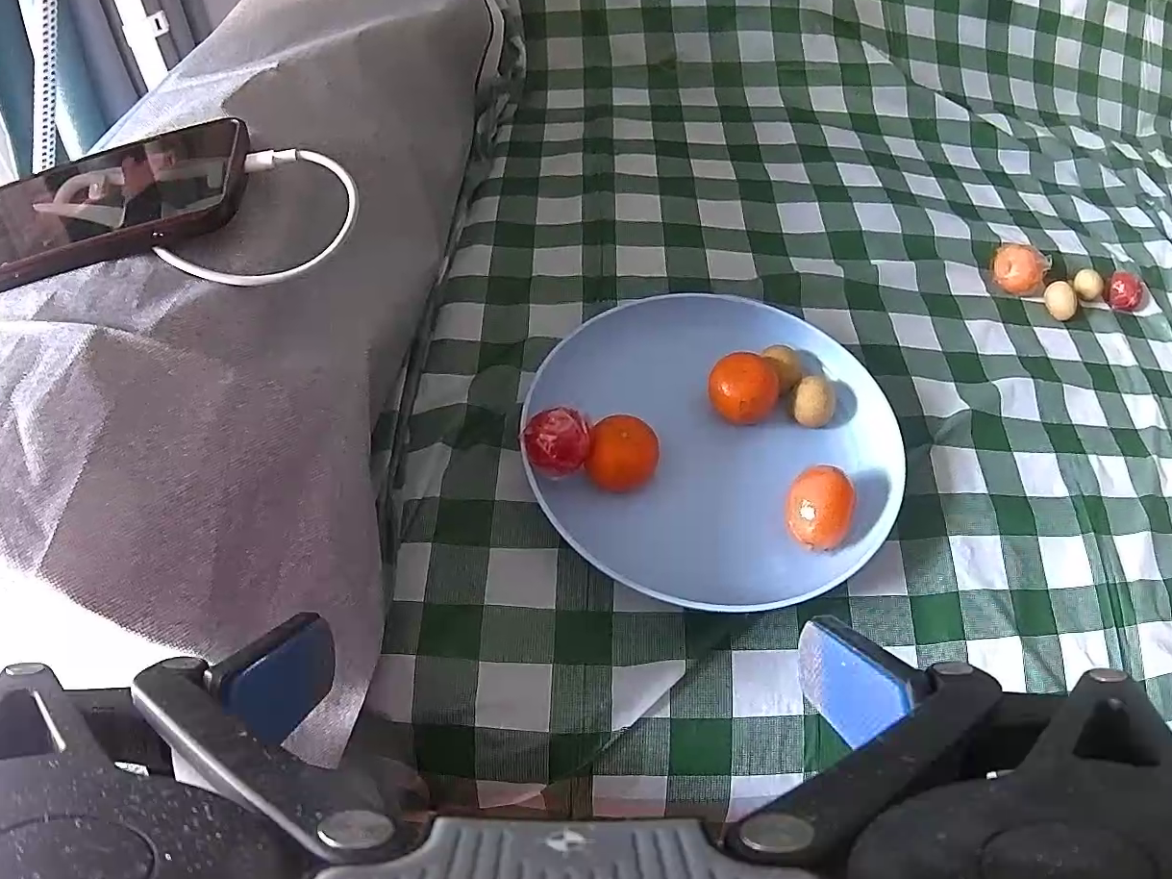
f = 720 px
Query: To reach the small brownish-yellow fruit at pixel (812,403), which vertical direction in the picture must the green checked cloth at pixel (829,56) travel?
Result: down
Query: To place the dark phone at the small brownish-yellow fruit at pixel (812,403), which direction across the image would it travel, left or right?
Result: right
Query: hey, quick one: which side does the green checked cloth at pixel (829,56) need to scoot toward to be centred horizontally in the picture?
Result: left
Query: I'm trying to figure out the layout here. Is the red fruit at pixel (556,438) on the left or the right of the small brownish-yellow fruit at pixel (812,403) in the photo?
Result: left
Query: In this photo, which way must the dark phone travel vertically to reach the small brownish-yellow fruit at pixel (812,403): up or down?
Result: down
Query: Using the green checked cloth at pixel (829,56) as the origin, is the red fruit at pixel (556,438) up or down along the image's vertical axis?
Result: down
